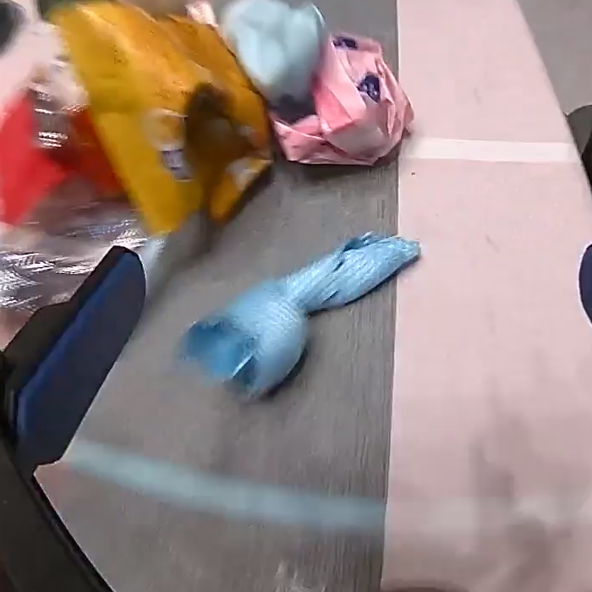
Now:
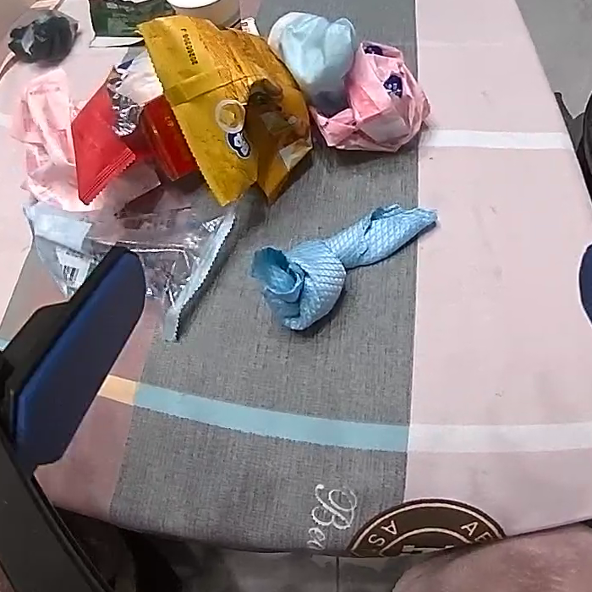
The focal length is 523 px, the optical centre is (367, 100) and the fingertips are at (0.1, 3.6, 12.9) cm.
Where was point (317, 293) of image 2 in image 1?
[274, 351]
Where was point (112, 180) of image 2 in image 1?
[38, 200]
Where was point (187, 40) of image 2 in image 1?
[112, 35]
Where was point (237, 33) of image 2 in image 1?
[181, 23]
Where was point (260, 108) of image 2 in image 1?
[205, 116]
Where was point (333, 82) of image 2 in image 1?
[296, 83]
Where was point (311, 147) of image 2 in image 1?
[270, 160]
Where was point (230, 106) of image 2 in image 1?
[163, 118]
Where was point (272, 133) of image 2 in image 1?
[221, 145]
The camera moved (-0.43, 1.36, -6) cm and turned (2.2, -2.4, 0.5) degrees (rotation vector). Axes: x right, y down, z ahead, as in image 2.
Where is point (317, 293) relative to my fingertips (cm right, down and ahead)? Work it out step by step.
Match in image 1: (274, 351)
Lens distortion: too large to triangulate
Depth ≈ 25.9 cm
Right of the camera ≈ -2.6 cm
Down from the camera ≈ 10.1 cm
Offset = (right, down, depth) - fingertips = (-2.6, 10.1, 25.9) - (0.1, 3.6, 12.9) = (-2.7, 6.5, 13.0) cm
If I closed now, would that point be between the fingertips? no
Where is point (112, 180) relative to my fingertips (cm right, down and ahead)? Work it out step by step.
Match in image 1: (38, 200)
Lens distortion: too large to triangulate
Depth ≈ 28.5 cm
Right of the camera ≈ -15.3 cm
Down from the camera ≈ 4.8 cm
Offset = (right, down, depth) - fingertips = (-15.3, 4.8, 28.5) - (0.1, 3.6, 12.9) = (-15.4, 1.2, 15.6) cm
If I closed now, would that point be between the fingertips? no
